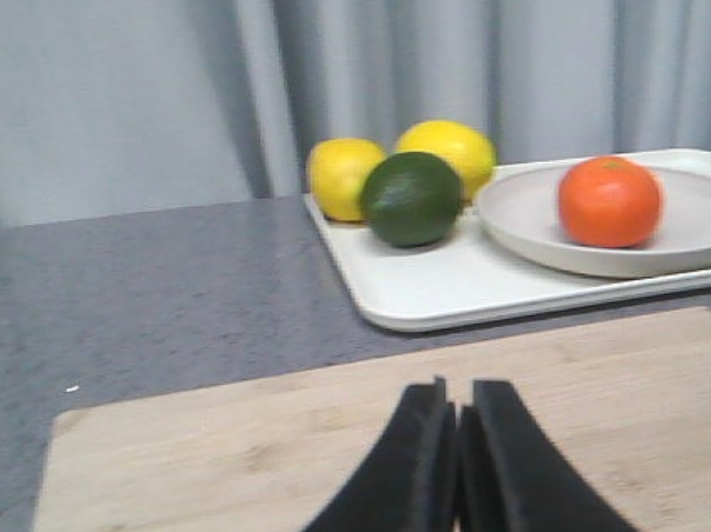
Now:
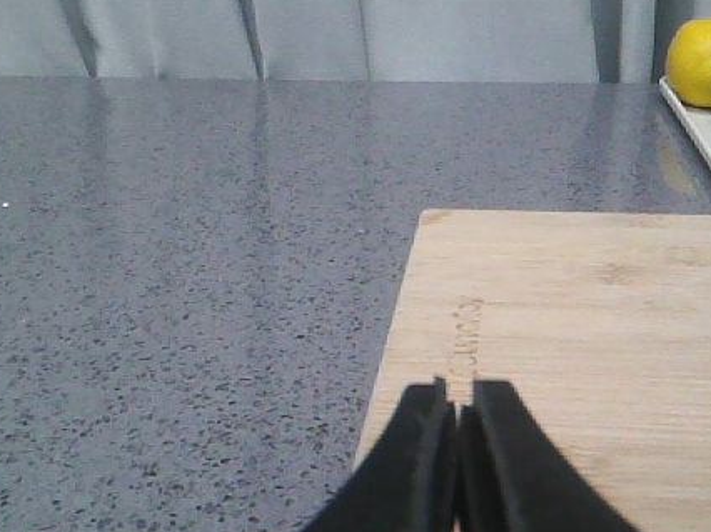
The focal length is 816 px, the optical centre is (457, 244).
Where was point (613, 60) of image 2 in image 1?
[261, 174]
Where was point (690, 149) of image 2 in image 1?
[336, 276]
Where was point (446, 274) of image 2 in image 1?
[84, 500]
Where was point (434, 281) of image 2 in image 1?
[71, 513]
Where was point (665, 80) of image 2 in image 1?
[309, 197]
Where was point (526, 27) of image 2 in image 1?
[166, 155]
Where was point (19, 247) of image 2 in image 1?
out of view
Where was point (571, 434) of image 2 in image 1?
out of view
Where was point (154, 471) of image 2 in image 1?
out of view
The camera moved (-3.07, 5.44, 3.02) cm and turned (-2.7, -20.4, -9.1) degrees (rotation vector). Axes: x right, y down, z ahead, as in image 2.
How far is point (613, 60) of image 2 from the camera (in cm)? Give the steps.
In image 1: (261, 174)
Lens distortion: small
Corrected for the turn = (261, 174) rotated by (2.7, 20.4, 9.1) degrees = (571, 130)
Disparity in y = 130 - 60 = 70 px
Pixels from centre = 130 - 244 = -114 px
Depth = (focal length * move down - pixels from centre * move ahead) / disparity = (816 * 5.44 - (-114) * 3.02) / 70 = (4439.04 - (-344.28)) / 70 = 4783.32 / 70 = 68.3 cm
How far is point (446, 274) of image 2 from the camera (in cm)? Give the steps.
In image 1: (84, 500)
Lens distortion: small
Corrected for the turn = (84, 500) rotated by (2.7, 20.4, 9.1) degrees = (371, 403)
Disparity in y = 403 - 274 = 129 px
Pixels from centre = 403 - 244 = 159 px
Depth = (focal length * move down - pixels from centre * move ahead) / disparity = (816 * 5.44 - 159 * 3.02) / 129 = (4439.04 - 480.18) / 129 = 3958.86 / 129 = 30.7 cm
